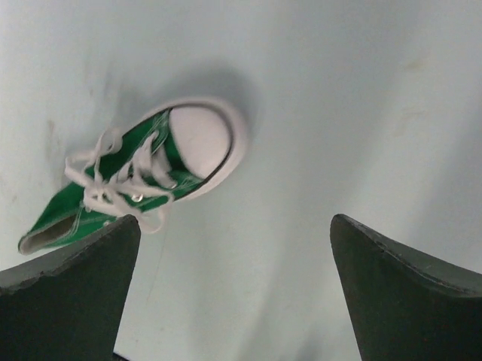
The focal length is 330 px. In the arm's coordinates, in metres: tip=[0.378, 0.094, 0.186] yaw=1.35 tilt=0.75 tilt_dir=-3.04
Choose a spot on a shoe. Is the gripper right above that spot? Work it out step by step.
Shoe: pixel (155, 165)
Where the gripper would land: (286, 168)
Gap right in the picture ≈ -0.110 m
Gap up in the picture ≈ 0.007 m
Picture right, in the arm's axes = (cos(yaw), sin(yaw)) = (cos(1.35), sin(1.35)) = (0.219, 0.976)
Picture up, in the arm's axes = (-sin(yaw), cos(yaw)) = (-0.976, 0.219)
Move = gap right * picture right + gap up * picture up = -0.110 * (0.219, 0.976) + 0.007 * (-0.976, 0.219) = (-0.031, -0.106) m
New position = tip + move = (0.378, 0.094) + (-0.031, -0.106) = (0.347, -0.012) m
Distance to move = sqrt((-0.031)^2 + (-0.106)^2) = 0.110 m
Lined up (within 0.02 m)? 0.110 >= 0.02, so no
